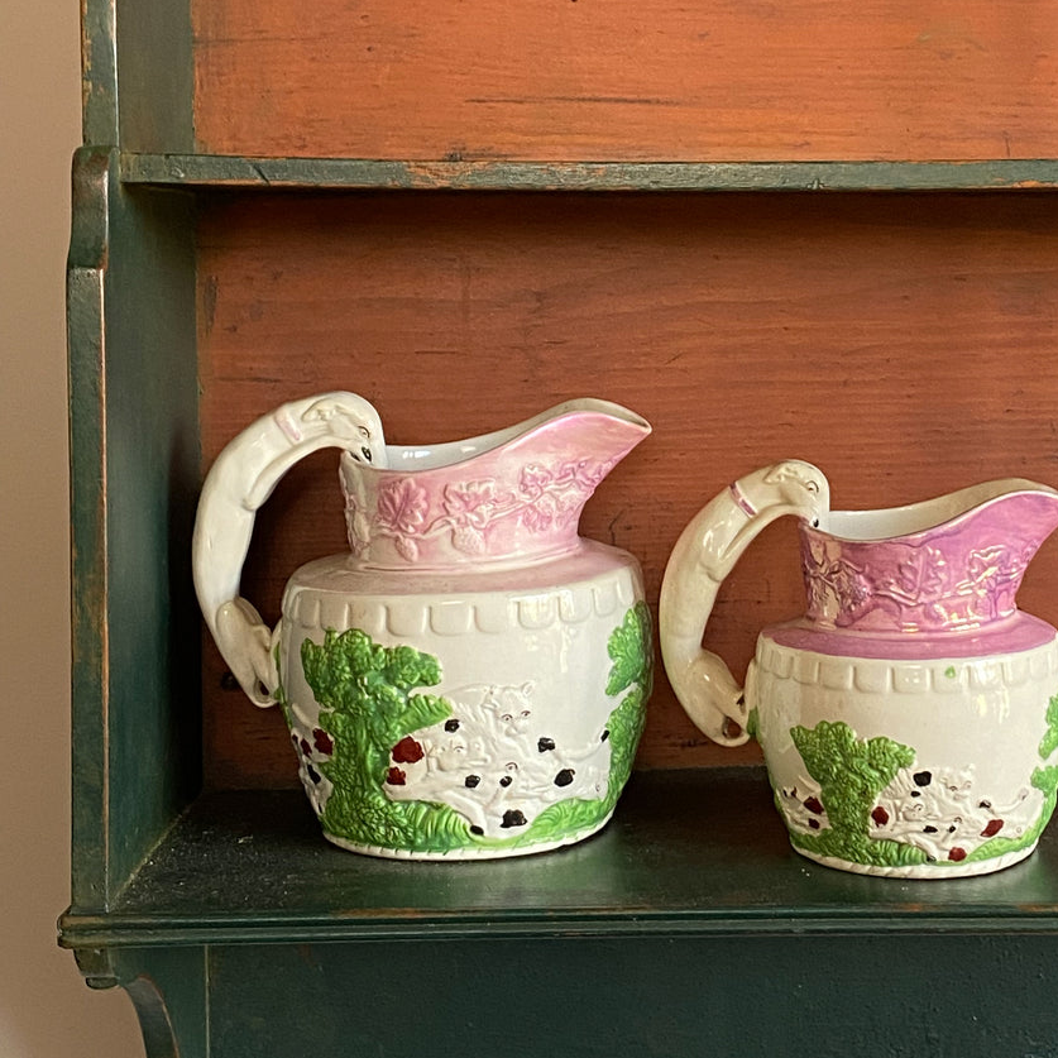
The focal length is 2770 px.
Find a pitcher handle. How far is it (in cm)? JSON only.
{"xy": [242, 507], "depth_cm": 104.4}
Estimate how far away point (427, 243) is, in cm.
113.1
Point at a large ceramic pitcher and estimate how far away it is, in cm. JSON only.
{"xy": [441, 628], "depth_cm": 100.7}
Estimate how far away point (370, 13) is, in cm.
112.6
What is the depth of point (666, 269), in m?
1.136
